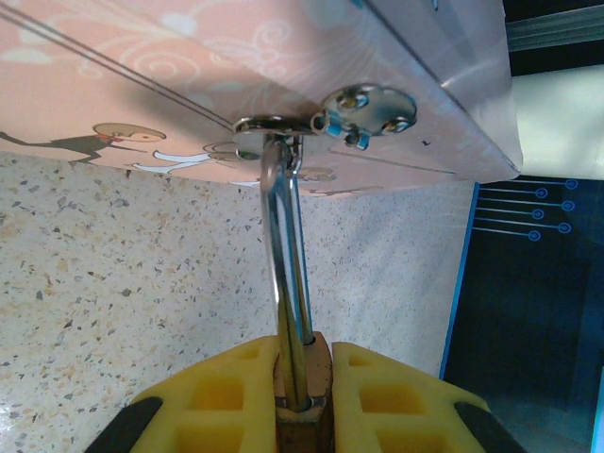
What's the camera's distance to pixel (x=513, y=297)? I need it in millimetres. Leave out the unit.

600

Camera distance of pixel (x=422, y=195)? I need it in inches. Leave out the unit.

16.1

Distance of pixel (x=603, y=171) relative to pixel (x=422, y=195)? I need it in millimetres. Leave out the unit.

209

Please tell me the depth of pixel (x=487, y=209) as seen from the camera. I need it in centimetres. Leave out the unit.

65.3

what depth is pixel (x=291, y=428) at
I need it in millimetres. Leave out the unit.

68

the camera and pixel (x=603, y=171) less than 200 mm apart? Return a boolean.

False

